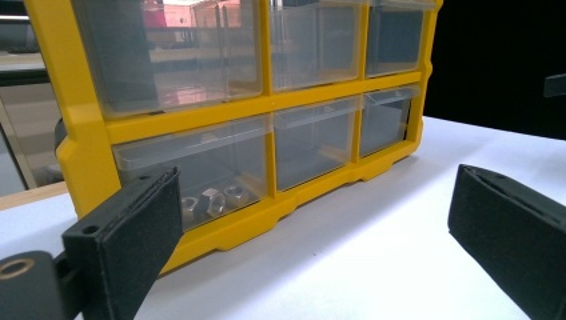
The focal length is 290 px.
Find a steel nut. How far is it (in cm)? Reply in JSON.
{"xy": [211, 199], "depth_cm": 23.1}
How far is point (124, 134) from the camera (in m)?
0.169
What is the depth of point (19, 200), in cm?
33.2
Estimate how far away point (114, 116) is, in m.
0.169
